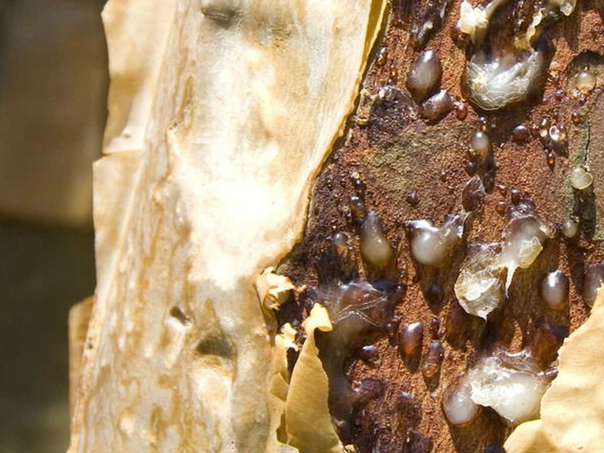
> does the camera sit more than 0.14m from the resin droplet at (498, 265)
yes
> How far into the scene is the spot at pixel (340, 224), counting from the camera? In m, please.
0.309m
> How far is the spot at pixel (189, 324) from where the picture was taken? In m, please.
0.316m
> What's the depth to the spot at pixel (274, 357)? In m, please.
0.307m
> is the camera less than 0.6m away from the spot at pixel (521, 275)
yes
